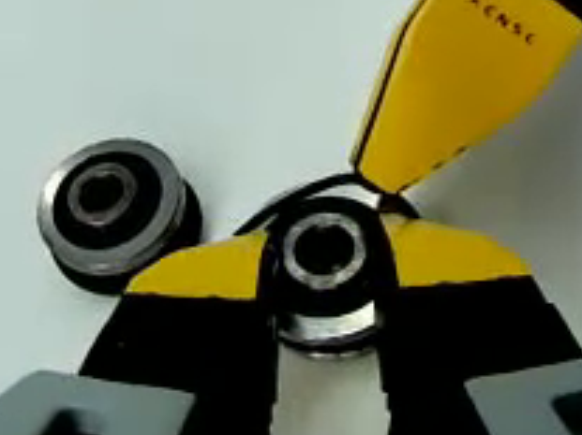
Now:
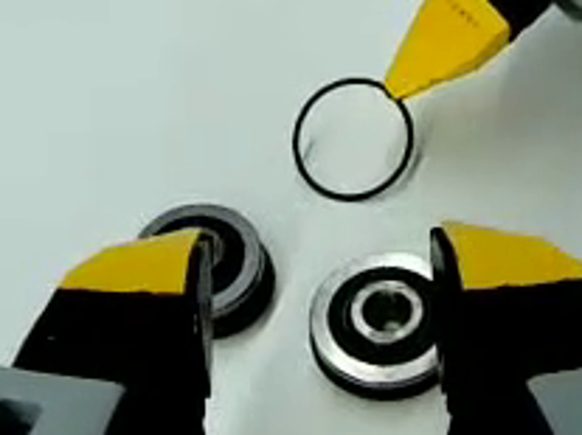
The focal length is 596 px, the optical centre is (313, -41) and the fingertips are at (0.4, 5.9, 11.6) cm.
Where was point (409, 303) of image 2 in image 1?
[350, 240]
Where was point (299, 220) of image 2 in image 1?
[233, 163]
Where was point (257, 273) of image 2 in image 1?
[176, 213]
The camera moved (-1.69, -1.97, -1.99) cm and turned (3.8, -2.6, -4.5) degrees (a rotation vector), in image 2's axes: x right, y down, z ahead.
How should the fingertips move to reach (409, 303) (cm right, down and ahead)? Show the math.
Same point in image 1: (350, 240)
Lens distortion: too large to triangulate
Estimated depth ≈ 13.9 cm
Right of the camera ≈ 2.5 cm
Down from the camera ≈ 9.2 cm
Offset = (right, down, depth) − fingertips = (2.5, 9.2, 13.9) − (0.4, 5.9, 11.6) = (2.1, 3.3, 2.3) cm
Between the fingers? no
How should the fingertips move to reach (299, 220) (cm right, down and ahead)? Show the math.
Same point in image 1: (233, 163)
Lens distortion: large, but it mostly cancels out here
Without the rotation = (233, 163) rotated by (-3.8, 2.6, 4.5) degrees = (241, 201)
Disparity in x = 241 − 299 = -58 px
Pixels from centre = 241 − 313 = -72 px
Depth = (focal length × move right − pixels from centre × move ahead) ÷ disparity = (596 × (-1.69) − (-72) × (-1.99)) ÷ (-58) = (-1007.24 − 143.28) ÷ (-58) = -1150.52 ÷ (-58) = 19.8 cm
Right of the camera ≈ -0.5 cm
Down from the camera ≈ 9.3 cm
Offset = (right, down, depth) − fingertips = (-0.5, 9.3, 19.8) − (0.4, 5.9, 11.6) = (-0.9, 3.4, 8.2) cm
Between the fingers? no
